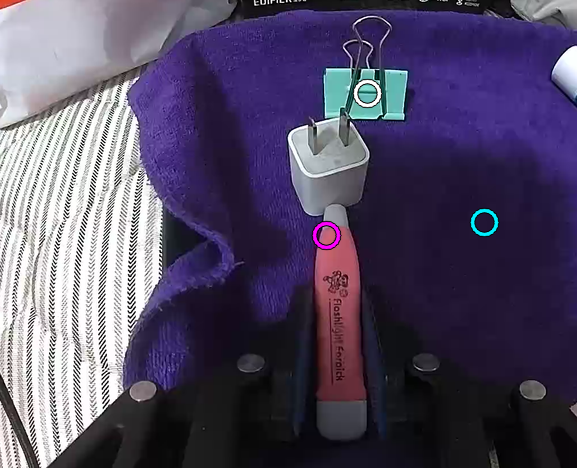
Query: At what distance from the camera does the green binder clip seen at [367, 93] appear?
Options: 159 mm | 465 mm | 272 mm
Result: 159 mm
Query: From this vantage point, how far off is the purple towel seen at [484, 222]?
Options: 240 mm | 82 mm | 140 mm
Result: 140 mm
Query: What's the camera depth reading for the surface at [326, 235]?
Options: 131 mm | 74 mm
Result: 131 mm
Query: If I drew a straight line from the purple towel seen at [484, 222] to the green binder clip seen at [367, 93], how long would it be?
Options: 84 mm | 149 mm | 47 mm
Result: 84 mm
